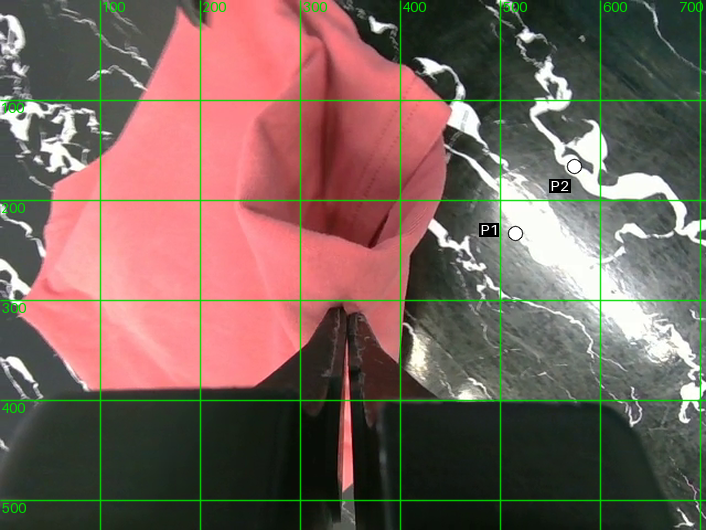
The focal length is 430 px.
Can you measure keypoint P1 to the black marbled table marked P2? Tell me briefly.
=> Roughly 4.1 centimeters.
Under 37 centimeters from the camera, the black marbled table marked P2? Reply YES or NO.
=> YES
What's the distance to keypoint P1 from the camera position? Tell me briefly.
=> 21.5 centimeters or so.
